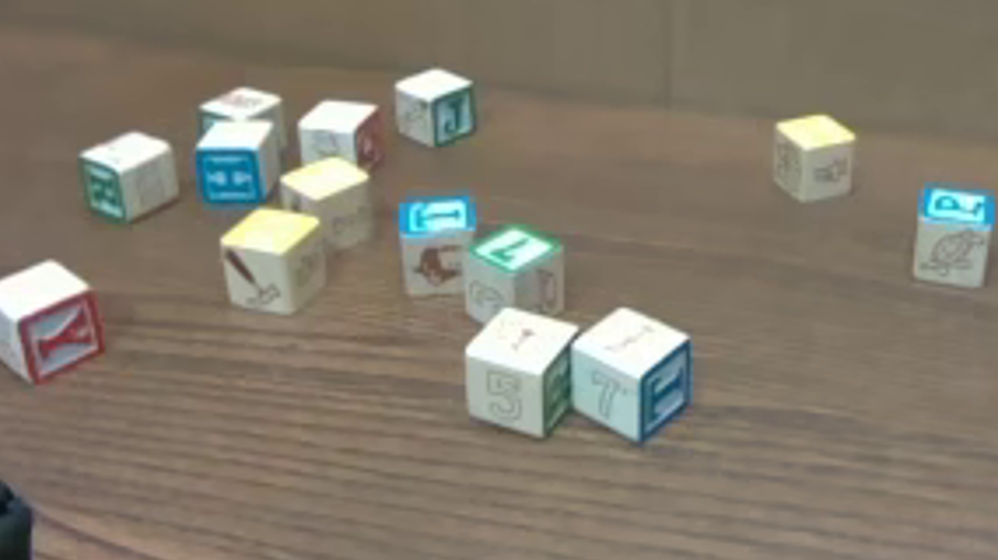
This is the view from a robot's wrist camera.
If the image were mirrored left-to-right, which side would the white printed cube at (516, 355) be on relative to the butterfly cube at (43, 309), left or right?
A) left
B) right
A)
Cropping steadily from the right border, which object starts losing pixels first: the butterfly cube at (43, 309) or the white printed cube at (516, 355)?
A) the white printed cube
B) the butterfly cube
A)
